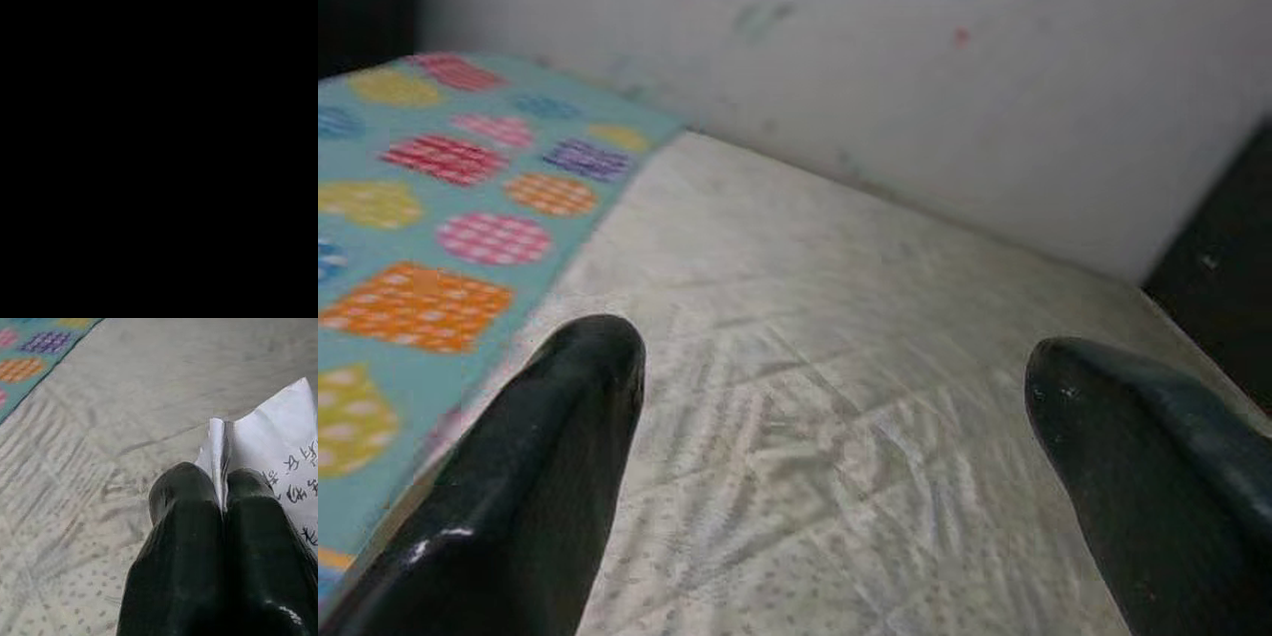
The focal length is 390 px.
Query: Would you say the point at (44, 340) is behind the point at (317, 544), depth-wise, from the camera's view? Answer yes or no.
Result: Yes
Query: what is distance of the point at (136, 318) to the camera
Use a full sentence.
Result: The estimated depth of the point at (136, 318) from the camera is 1.173 metres.
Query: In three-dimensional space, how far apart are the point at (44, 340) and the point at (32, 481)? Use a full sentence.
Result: As the crow flies, the point at (44, 340) to the point at (32, 481) is 0.573 metres.
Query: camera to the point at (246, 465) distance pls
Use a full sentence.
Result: From the lens, the point at (246, 465) is about 0.109 metres away.
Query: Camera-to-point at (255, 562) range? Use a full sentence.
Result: From where the picture was taken, the point at (255, 562) is about 0.063 metres away.
